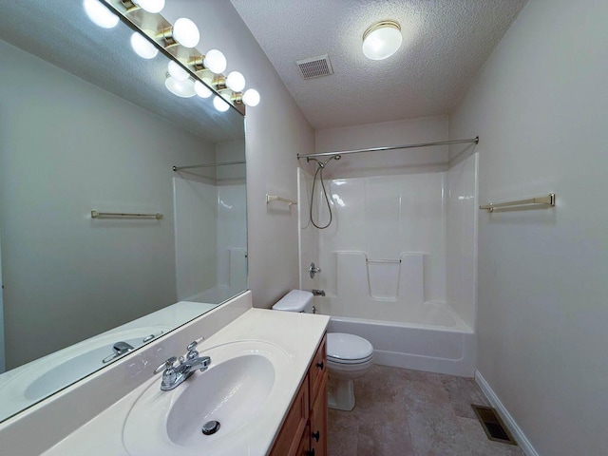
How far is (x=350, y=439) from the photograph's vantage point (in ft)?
4.52

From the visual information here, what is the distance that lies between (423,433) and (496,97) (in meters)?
2.29

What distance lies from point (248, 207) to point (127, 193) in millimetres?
668

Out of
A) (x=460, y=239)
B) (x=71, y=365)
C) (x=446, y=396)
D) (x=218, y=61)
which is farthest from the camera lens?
(x=460, y=239)

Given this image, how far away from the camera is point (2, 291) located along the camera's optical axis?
0.51 meters

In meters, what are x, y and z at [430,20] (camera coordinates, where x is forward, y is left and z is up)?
(1.34, -0.76, 1.24)

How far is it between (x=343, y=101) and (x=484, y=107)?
1.16 m

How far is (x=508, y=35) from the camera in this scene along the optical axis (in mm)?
1408

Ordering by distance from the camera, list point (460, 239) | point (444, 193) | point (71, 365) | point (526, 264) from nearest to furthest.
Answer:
point (71, 365) < point (526, 264) < point (460, 239) < point (444, 193)

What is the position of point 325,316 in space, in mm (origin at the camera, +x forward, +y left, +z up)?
(1164, -111, -462)

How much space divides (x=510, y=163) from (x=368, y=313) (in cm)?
198

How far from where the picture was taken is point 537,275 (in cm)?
119

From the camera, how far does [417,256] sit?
2609 millimetres

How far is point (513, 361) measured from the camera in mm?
1389

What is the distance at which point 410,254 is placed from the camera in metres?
2.64

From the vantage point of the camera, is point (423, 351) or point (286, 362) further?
point (423, 351)

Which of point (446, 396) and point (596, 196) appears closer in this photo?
point (596, 196)

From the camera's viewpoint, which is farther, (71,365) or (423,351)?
(423,351)

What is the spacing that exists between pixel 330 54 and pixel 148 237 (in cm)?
166

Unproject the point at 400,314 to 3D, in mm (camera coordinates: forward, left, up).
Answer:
(2592, -1116, -1006)

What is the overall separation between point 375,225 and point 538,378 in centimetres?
183

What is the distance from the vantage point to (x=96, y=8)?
0.67 metres

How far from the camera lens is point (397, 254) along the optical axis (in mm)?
2711
